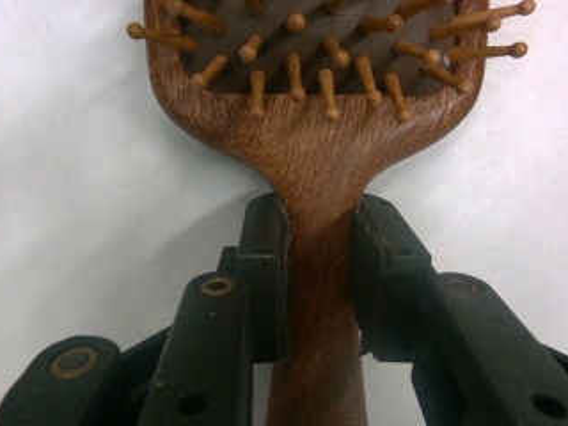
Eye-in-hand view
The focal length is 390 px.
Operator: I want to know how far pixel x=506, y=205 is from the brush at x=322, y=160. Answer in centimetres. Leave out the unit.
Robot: 6
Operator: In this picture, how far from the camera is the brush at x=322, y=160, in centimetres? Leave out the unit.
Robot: 8
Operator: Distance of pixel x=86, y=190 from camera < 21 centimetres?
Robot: Yes
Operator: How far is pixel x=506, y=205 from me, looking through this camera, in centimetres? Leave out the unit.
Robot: 11
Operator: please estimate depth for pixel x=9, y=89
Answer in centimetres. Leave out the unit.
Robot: 11
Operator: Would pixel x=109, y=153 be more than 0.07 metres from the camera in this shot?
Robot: Yes
